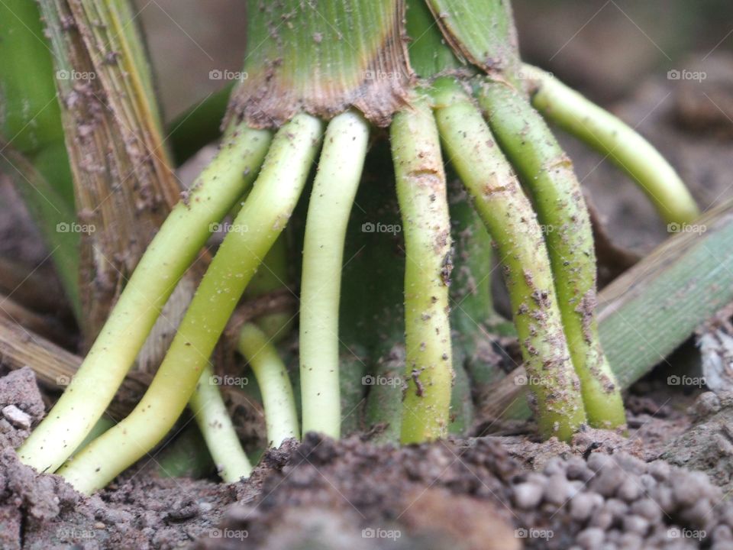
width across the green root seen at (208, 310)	0.5 centimetres
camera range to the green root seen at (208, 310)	15.6 centimetres
